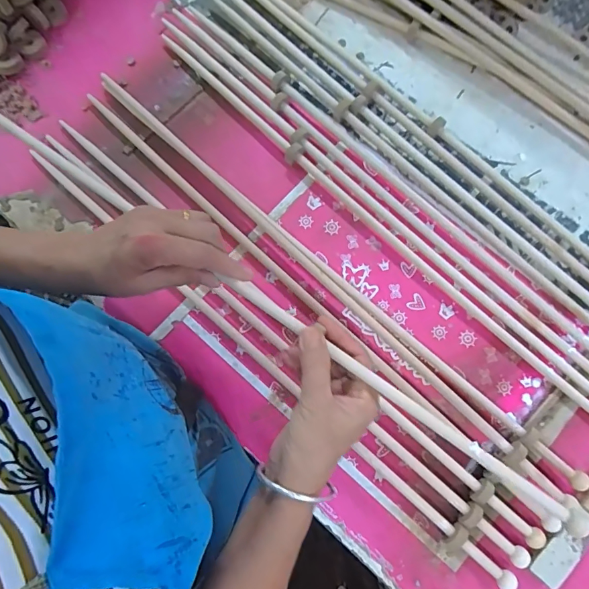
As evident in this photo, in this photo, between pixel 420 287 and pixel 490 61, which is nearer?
pixel 420 287

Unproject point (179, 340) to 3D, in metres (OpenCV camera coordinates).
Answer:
(-0.129, 0.053, 0.462)

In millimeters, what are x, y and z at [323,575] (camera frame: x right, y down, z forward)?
(66, 651, 903)

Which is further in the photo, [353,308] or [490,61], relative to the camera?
[490,61]

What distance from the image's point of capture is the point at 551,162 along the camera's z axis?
0.488 metres

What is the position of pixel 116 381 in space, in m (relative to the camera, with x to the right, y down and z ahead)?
(-0.122, 0.060, 0.281)

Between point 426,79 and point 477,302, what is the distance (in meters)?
0.292

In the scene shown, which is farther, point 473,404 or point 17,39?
point 17,39

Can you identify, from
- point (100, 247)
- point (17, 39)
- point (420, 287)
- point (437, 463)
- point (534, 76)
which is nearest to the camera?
point (100, 247)

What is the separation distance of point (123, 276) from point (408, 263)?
30.2 centimetres

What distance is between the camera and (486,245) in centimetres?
46.7

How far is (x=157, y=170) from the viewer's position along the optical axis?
51.0cm

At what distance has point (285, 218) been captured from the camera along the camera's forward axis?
1.596 feet

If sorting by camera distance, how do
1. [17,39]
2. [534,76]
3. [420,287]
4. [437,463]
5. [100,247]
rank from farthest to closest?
[17,39] > [534,76] > [420,287] > [437,463] > [100,247]

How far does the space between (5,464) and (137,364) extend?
0.113 meters

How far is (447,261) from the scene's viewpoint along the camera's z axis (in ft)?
1.532

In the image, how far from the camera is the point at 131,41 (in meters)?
0.548

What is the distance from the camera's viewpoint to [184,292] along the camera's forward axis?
464 mm

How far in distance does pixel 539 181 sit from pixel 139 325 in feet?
1.631

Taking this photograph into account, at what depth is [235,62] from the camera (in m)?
0.542

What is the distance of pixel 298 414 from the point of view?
12.42 inches

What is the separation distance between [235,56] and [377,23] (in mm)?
185

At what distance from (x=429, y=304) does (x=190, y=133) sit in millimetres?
357
